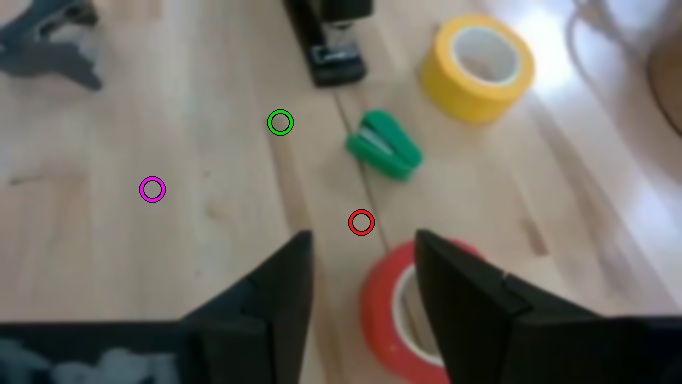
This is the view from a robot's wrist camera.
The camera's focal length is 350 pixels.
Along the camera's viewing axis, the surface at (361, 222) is 17.6 cm out.
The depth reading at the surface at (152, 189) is 16.7 cm.
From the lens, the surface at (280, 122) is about 19.1 cm away.
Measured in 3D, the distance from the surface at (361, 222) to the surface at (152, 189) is 10.4 cm.
